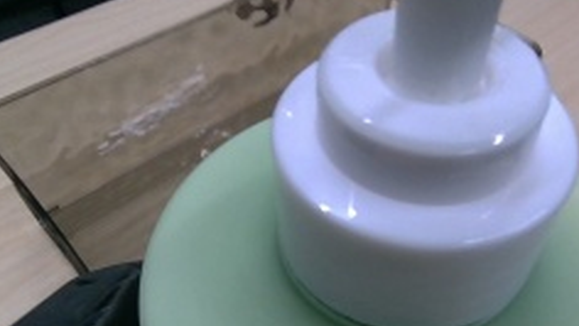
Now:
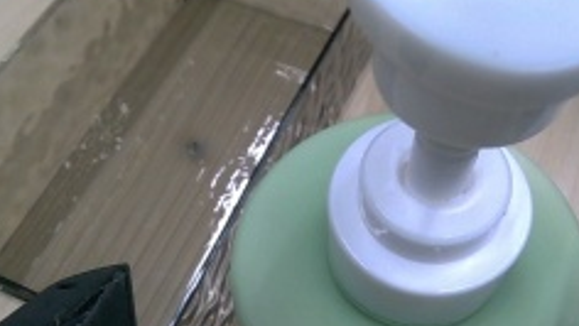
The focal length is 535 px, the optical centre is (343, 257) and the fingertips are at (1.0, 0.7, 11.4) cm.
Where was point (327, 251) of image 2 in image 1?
[275, 211]
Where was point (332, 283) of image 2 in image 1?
[276, 261]
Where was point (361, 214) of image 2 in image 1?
[314, 113]
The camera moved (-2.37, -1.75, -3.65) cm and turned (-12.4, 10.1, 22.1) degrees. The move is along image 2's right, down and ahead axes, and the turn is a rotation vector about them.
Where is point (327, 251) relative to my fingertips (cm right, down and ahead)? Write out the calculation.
Match in image 1: (275, 211)
Lens distortion: small
Corrected for the turn = (275, 211) rotated by (12.4, -10.1, -22.1) degrees = (137, 139)
Disparity in x = 137 - 327 = -190 px
Pixels from centre = 137 - 343 = -206 px
Depth = (focal length * move right - pixels from centre * move ahead) / disparity = (535 * (-2.37) - (-206) * (-3.65)) / (-190) = (-1267.95 - 751.9) / (-190) = -2019.85 / (-190) = 10.6 cm
Right of the camera = (x - centre x) * depth / focal length = (327 - 343) * 10.6 / 535 = -0.3 cm
Down from the camera = (y - centre y) * depth / focal length = (251 - 257) * 10.6 / 535 = -0.1 cm
From the fingertips = (right, down, depth) - fingertips = (-0.3, -0.1, 10.6) - (1.0, 0.7, 11.4) = (-1.3, -0.8, -0.8) cm
Is that point where the fingertips would close? maybe
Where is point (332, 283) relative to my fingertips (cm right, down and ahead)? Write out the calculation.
Match in image 1: (276, 261)
Lens distortion: small
Corrected for the turn = (276, 261) rotated by (12.4, -10.1, -22.1) degrees = (161, 190)
Disparity in x = 161 - 332 = -171 px
Pixels from centre = 161 - 343 = -182 px
Depth = (focal length * move right - pixels from centre * move ahead) / disparity = (535 * (-2.37) - (-182) * (-3.65)) / (-171) = (-1267.95 - 664.3) / (-171) = -1932.25 / (-171) = 11.3 cm
Right of the camera = (x - centre x) * depth / focal length = (332 - 343) * 11.3 / 535 = -0.2 cm
Down from the camera = (y - centre y) * depth / focal length = (283 - 257) * 11.3 / 535 = 0.5 cm
From the fingertips = (right, down, depth) - fingertips = (-0.2, 0.5, 11.3) - (1.0, 0.7, 11.4) = (-1.2, -0.2, -0.1) cm
Is that point where the fingertips would close? yes
